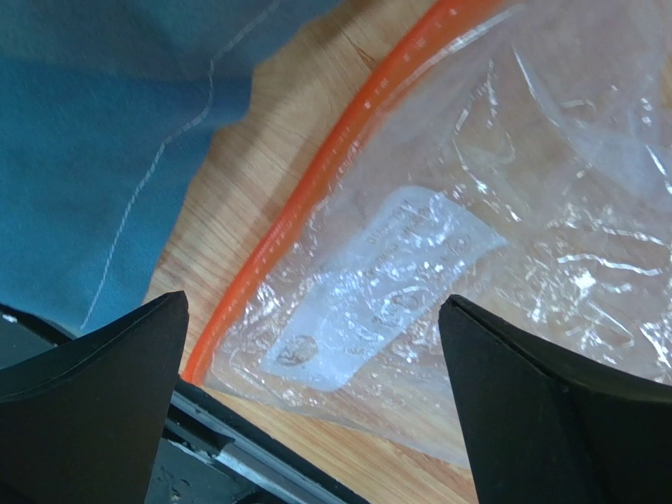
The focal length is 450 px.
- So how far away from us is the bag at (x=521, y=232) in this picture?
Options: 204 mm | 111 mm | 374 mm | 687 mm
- 204 mm
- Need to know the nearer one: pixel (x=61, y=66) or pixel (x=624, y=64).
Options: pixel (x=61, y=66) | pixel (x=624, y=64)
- pixel (x=61, y=66)
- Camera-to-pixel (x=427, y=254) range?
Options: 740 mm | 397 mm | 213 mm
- 213 mm
